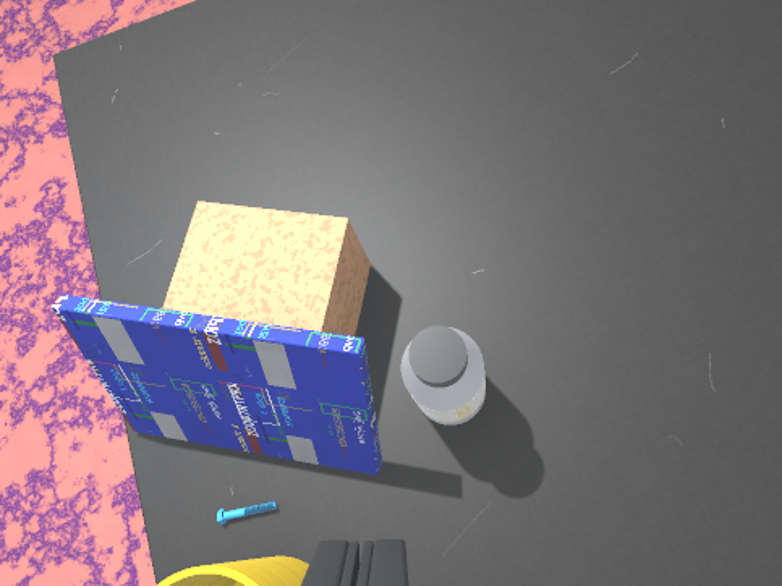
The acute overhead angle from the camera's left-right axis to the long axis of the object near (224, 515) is 10°.
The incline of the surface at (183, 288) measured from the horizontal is 0°.
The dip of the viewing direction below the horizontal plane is 68°.
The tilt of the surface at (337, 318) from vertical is 0°.
